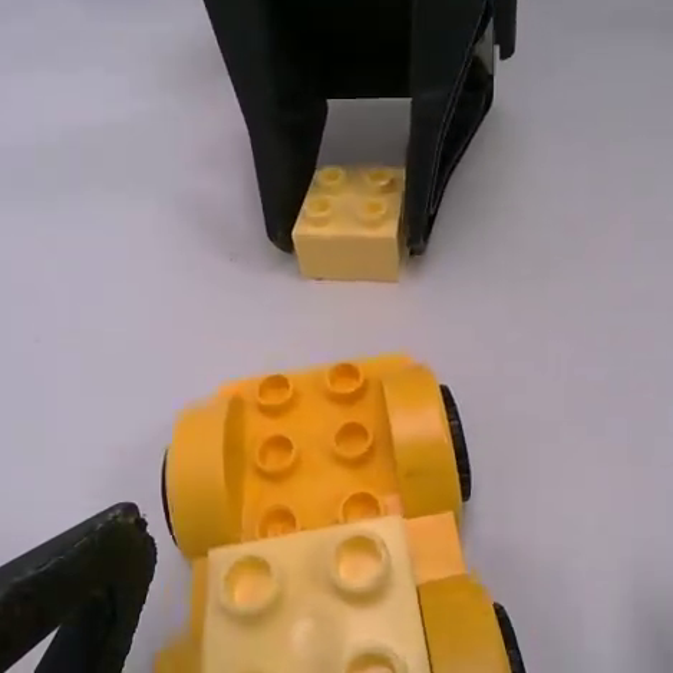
Suppose a robot drags the yellow block at pixel x=457, y=609 a little to the right. Relative to the image, is that toward the centre or away from the centre?
=> Away from the centre.
Turning the photo upside down by flipping it top to bottom, on which side would the black wheel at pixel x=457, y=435 appear, left or right?
=> Right.
To slide the yellow block at pixel x=457, y=609 away from the centre of the photo, which side of it should you push on, right or left?
=> Left.
Suppose two copies of the black wheel slid sideways at the same speed in opposite directions. Which way, left or right, is the one that exits the photo last going?
=> Left.
